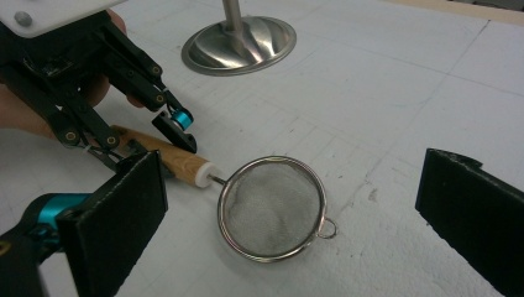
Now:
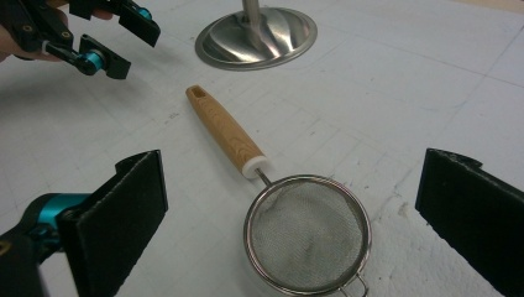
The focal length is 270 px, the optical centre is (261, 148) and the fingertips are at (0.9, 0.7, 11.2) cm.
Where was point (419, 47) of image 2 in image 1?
[389, 50]
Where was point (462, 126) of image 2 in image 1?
[427, 120]
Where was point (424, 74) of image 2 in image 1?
[393, 74]
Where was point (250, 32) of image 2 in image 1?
[234, 40]
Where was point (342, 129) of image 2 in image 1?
[319, 126]
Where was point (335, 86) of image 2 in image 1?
[313, 87]
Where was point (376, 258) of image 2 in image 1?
[348, 238]
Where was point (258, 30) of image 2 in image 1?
[242, 37]
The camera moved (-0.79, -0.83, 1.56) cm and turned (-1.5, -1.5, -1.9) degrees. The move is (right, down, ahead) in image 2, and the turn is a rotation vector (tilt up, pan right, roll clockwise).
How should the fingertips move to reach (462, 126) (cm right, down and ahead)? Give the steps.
Match in image 1: (427, 120)
Lens distortion: small
Corrected for the turn = (427, 120) rotated by (1.5, 1.5, 1.9) degrees = (438, 118)
Parallax in x = 438 − 462 = -24 px
Pixels from centre = 438 − 261 = 177 px
Depth = (focal length × move right − pixels from centre × move ahead) ÷ parallax = (270 × (-0.79) − 177 × 1.56) ÷ (-24) = (-213.3 − 276.12) ÷ (-24) = -489.42 ÷ (-24) = 20.4 cm
Right of the camera ≈ 15.4 cm
Down from the camera ≈ -1.6 cm
Offset = (right, down, depth) − fingertips = (15.4, -1.6, 20.4) − (0.9, 0.7, 11.2) = (14.5, -2.3, 9.2) cm
Would closing now pinch that exact spot? no
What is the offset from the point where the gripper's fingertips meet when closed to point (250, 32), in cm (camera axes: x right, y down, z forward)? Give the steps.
Match in image 1: (234, 40)
Lens distortion: small
Corrected for the turn = (234, 40) rotated by (1.5, 1.5, 1.9) degrees = (245, 31)
Parallax in x = 245 − 250 = -5 px, too small to triangulate
Depth ≈ 31.5 cm
Right of the camera = (x − centre x) × depth ÷ focal length = (250 − 261) × 31.5 ÷ 270 = -1.3 cm
Down from the camera = (y − centre y) × depth ÷ focal length = (32 − 148) × 31.5 ÷ 270 = -13.5 cm
Offset = (right, down, depth) − fingertips = (-1.3, -13.5, 31.5) − (0.9, 0.7, 11.2) = (-2.2, -14.2, 20.3) cm
Would closing now pinch that exact spot? no
